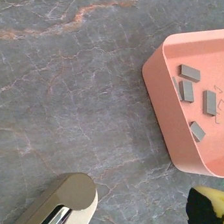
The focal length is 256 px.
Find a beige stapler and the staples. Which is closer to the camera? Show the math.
Beige stapler: at (59, 206), depth ≈ 17.7 cm
Staples: at (210, 102), depth ≈ 27.3 cm
Compare the depths: 17.7 < 27.3
Closer: beige stapler
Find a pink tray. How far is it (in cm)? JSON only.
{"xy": [157, 97], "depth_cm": 24.0}
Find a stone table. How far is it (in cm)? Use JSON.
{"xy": [4, 48], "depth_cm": 21.8}
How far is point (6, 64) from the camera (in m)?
0.214
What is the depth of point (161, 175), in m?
0.236
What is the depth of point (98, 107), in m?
0.233
